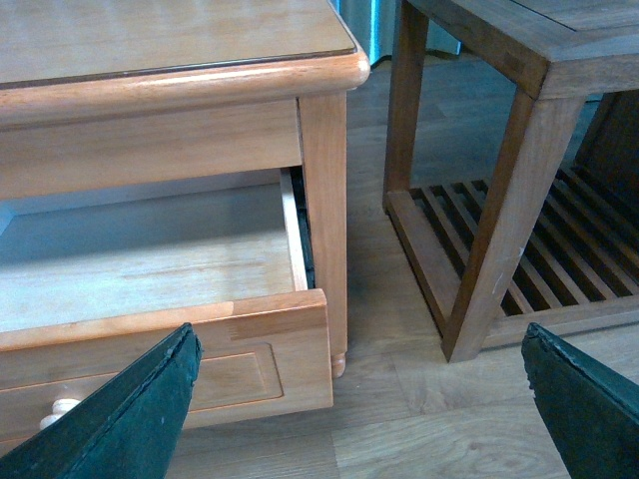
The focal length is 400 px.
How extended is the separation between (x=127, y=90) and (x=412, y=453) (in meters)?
0.548

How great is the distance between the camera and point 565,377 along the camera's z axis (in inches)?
3.29

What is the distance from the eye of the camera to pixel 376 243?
84.6 centimetres

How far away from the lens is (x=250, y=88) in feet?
0.903

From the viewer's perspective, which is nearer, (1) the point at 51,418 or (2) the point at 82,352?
(2) the point at 82,352

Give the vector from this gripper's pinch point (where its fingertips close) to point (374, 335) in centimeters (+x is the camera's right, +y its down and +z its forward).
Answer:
(8.7, 13.5, 58.4)

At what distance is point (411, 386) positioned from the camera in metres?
0.616

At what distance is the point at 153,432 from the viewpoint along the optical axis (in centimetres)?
7.8

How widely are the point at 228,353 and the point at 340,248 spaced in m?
0.192

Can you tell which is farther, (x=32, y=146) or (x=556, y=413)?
(x=32, y=146)

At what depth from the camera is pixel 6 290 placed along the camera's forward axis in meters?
0.399

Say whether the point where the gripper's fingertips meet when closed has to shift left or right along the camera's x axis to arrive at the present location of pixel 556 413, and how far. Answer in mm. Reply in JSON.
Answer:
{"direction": "right", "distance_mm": 44}

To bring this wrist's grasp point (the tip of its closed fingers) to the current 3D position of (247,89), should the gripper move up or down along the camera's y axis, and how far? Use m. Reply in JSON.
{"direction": "up", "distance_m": 0.130}

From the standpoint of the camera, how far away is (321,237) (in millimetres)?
400

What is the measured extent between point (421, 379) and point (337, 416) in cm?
14.5

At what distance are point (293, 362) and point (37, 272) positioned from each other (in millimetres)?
316

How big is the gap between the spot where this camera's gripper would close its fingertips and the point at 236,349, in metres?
0.172

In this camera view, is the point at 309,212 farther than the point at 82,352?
Yes

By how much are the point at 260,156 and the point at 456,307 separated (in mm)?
390

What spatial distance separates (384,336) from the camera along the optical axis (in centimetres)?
68.2

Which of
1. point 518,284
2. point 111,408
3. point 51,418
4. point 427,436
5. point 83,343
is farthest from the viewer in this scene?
point 518,284

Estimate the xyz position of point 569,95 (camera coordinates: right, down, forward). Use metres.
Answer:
(0.210, -0.126, 0.331)

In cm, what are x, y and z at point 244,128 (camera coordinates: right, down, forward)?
(-5.8, -8.9, 30.5)

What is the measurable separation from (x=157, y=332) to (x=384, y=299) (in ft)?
1.804

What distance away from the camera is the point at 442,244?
0.792 m

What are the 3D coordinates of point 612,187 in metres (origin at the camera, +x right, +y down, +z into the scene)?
(0.646, -0.127, 0.870)

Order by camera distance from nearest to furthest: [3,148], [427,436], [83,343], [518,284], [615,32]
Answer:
[83,343]
[3,148]
[615,32]
[427,436]
[518,284]
